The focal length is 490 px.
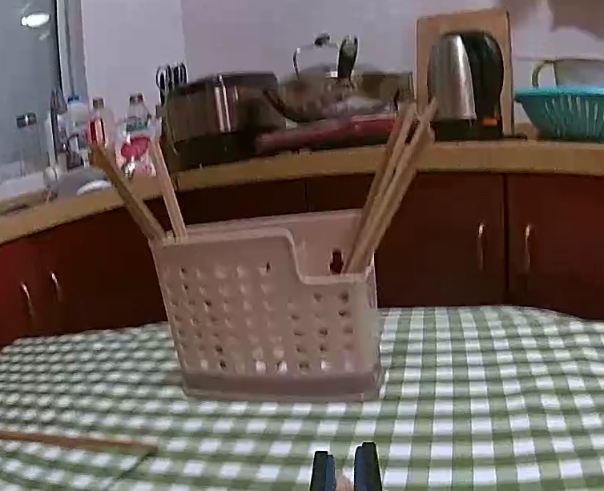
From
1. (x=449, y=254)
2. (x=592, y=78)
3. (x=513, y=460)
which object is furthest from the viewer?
(x=592, y=78)

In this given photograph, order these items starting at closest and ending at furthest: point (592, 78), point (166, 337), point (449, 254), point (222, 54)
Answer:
point (166, 337)
point (449, 254)
point (592, 78)
point (222, 54)

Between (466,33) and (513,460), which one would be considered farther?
(466,33)

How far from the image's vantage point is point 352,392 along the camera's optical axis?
0.39 meters

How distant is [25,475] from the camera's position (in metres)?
0.33

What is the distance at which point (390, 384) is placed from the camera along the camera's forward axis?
41.1 cm

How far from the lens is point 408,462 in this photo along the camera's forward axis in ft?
0.98

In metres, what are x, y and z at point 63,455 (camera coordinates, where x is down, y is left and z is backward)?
(0.167, 0.208, -0.357)

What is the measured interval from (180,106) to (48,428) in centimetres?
95.8

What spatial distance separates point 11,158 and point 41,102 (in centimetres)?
23.4

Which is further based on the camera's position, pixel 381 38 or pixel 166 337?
pixel 381 38

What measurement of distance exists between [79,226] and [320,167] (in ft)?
1.59

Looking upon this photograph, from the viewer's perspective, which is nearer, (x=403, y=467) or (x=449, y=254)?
(x=403, y=467)

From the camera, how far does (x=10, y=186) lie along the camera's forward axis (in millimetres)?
1299

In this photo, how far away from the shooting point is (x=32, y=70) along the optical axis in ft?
4.99

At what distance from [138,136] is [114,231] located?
1.543 ft

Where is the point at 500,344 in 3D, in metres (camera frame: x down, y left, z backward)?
(0.094, -0.197, -0.455)

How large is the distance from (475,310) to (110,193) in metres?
0.75

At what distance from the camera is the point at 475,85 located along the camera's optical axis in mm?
874

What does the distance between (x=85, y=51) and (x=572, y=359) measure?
167.5 centimetres

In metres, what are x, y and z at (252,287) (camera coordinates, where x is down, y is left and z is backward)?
(0.032, 0.039, -0.387)

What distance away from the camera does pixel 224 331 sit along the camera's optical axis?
1.335 ft

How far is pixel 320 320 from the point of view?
1.246 ft
